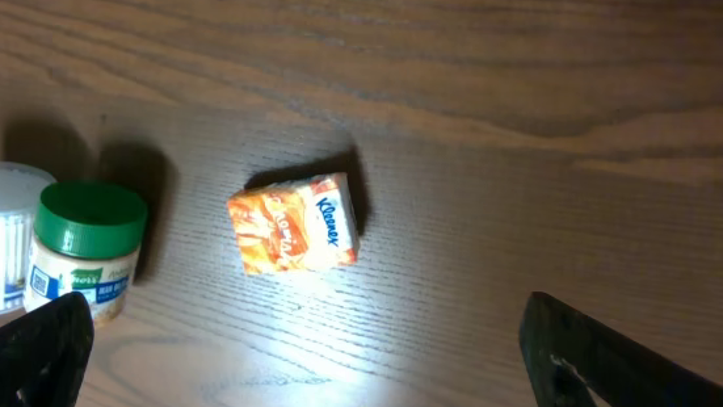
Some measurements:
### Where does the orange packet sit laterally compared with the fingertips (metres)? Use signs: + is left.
+0.004

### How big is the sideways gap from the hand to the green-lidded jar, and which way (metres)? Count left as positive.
+0.126

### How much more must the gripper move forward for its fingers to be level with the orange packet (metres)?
0.144

